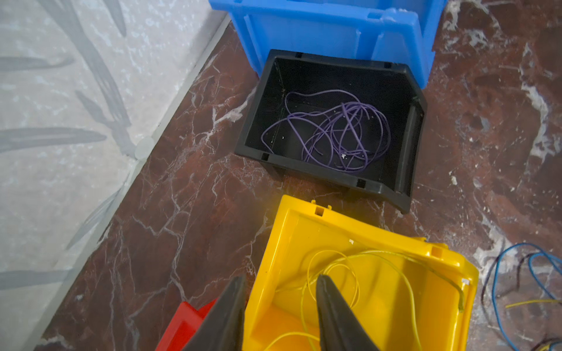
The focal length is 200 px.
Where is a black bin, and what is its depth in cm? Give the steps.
Position in the image: (383, 84)
Edges: (256, 92), (418, 143)
Size in pixels = sqrt((418 - 256)^2 + (143 - 92)^2) = 170 px
True size ≈ 18.1 cm
Depth = focal length * true size / size in pixels = 200 * 18.1 / 170 = 21.3 cm
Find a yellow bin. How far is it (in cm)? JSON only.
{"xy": [311, 229], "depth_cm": 23.7}
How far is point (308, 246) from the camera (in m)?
0.233
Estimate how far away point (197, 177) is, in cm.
28.9
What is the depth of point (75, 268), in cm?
29.9
